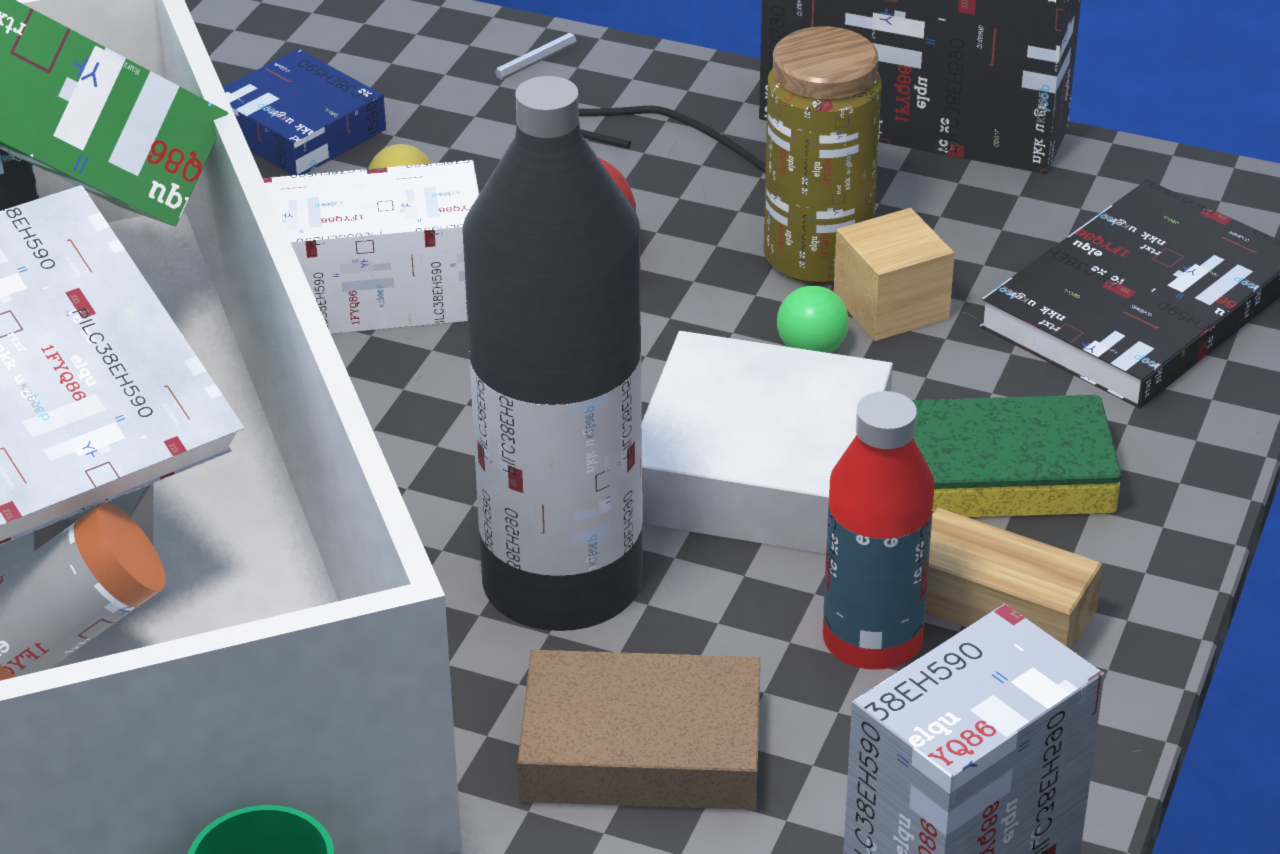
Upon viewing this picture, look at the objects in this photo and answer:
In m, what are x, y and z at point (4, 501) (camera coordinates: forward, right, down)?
(1.395, -0.311, 0.036)

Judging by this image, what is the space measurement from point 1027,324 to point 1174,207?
0.156 m

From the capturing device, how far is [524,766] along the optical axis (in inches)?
55.63

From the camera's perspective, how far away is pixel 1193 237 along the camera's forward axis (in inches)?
69.56

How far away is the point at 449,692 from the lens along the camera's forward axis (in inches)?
52.62

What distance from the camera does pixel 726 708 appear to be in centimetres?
144.0

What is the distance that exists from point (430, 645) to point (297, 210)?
469 millimetres

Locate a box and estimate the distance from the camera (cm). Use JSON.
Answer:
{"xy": [640, 730], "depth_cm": 142.8}

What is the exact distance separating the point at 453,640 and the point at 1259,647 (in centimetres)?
140.9

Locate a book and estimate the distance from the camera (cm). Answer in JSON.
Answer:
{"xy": [1138, 293], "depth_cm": 172.2}

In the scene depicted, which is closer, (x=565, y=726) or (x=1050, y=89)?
(x=565, y=726)

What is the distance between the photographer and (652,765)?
1.409 metres

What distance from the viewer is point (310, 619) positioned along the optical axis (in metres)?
1.286

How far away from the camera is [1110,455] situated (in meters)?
1.593

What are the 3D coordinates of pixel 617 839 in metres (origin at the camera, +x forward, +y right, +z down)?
(1.410, -0.011, 0.204)

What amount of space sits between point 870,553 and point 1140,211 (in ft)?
1.438

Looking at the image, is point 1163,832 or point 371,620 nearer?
point 371,620

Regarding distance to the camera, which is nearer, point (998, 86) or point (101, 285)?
point (101, 285)

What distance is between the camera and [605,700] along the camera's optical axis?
1445 mm
